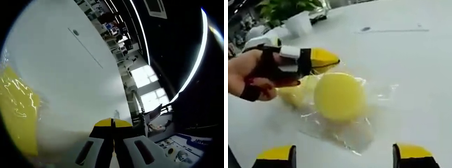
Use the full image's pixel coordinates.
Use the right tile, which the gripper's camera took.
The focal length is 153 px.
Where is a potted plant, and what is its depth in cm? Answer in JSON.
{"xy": [293, 1], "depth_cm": 71.7}
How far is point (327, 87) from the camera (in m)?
0.230
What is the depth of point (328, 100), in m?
0.231
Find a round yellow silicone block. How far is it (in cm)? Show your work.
Location: (339, 95)
Endpoints: (313, 97), (366, 97)
Apparent size = 366 − 313 = 53 px
True size ≈ 8.0 cm
Depth = focal length × true size ÷ apparent size = 153 × 8.0 ÷ 53 = 23.1 cm
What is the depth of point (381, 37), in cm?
47.8
